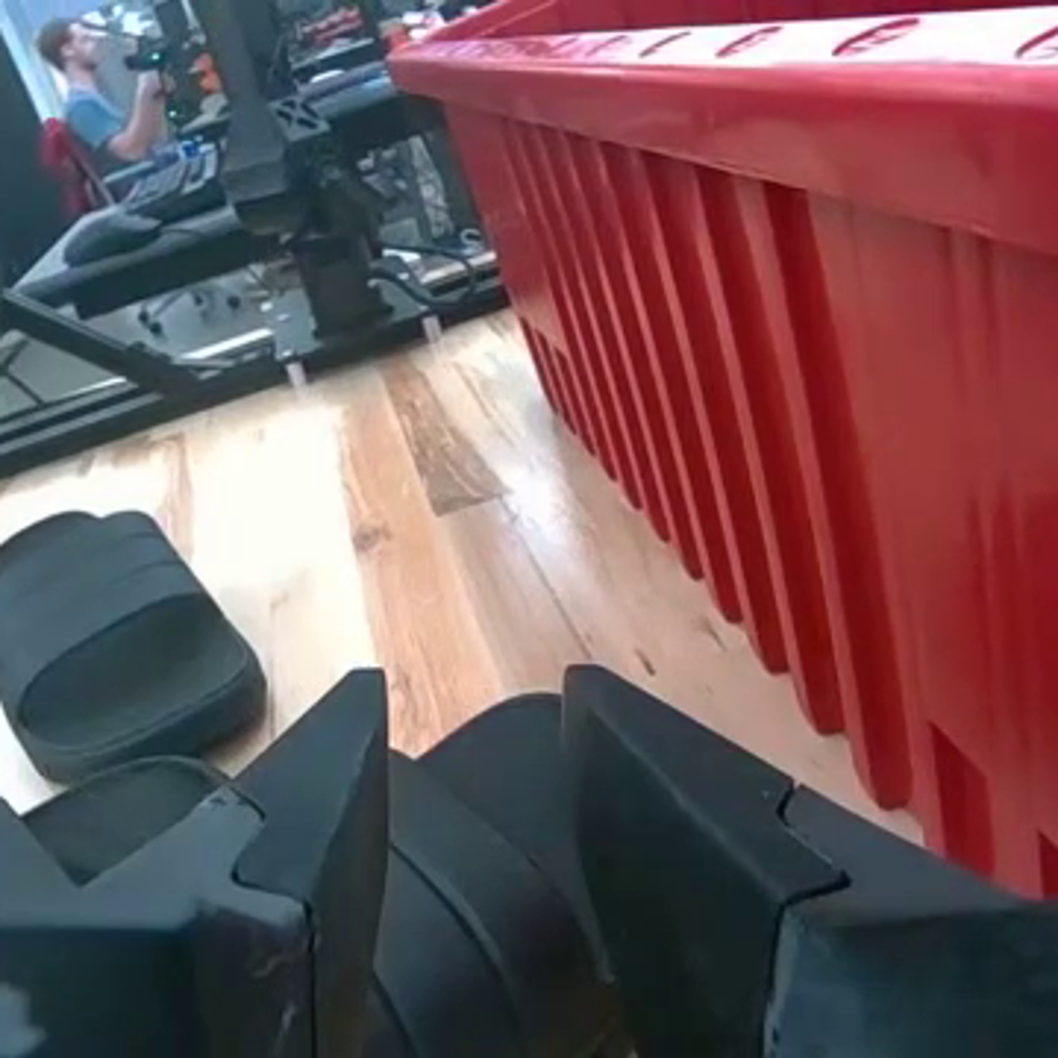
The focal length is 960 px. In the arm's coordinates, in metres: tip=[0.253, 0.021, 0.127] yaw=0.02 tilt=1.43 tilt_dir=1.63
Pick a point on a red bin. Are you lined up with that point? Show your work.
Red bin: at (909, 248)
Where the gripper would land if lowered vertically: below the image
Offset right in the image ≈ 0.073 m
Offset up in the image ≈ 0.056 m
Image right, in the arm's axes = (cos(yaw), sin(yaw)) = (cos(0.02), sin(0.02)) = (1.000, 0.020)
Image up, in the arm's axes = (-sin(yaw), cos(yaw)) = (-0.020, 1.000)
Move = offset right × image right + offset up × image up = 0.073 × (1.000, 0.020) + 0.056 × (-0.020, 1.000) = (0.072, 0.057) m
Target = tip + move = (0.253, 0.021) + (0.072, 0.057) = (0.325, 0.078) m
Length of the move = √(0.072² + 0.057²) = 0.092 m
Lined up (within 0.02 m)? 0.092 ≥ 0.02, so no
